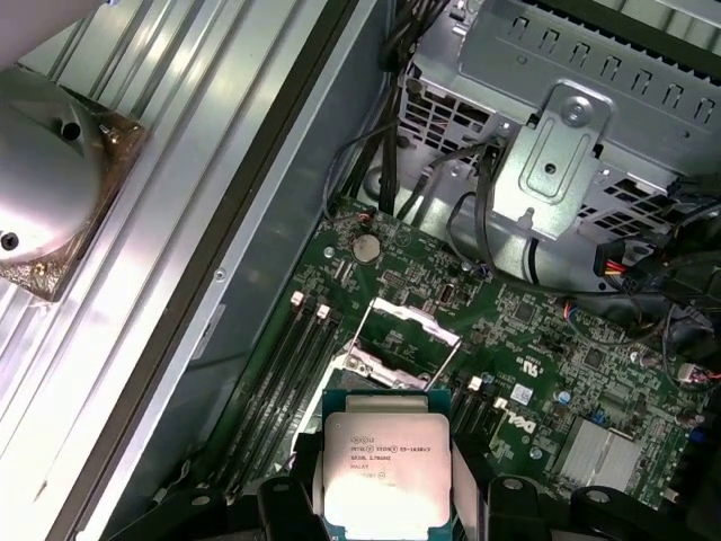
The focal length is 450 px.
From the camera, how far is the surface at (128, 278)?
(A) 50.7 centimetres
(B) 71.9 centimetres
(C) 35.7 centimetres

(C)

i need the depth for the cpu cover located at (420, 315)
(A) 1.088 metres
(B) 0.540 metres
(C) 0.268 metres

(C)

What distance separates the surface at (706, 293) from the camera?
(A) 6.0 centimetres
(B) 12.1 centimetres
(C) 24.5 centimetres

(C)

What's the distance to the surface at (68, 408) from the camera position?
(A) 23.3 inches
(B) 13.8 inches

(B)

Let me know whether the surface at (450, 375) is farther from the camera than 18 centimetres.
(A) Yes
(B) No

(A)

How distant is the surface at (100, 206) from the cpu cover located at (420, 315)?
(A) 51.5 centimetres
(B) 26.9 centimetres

(B)

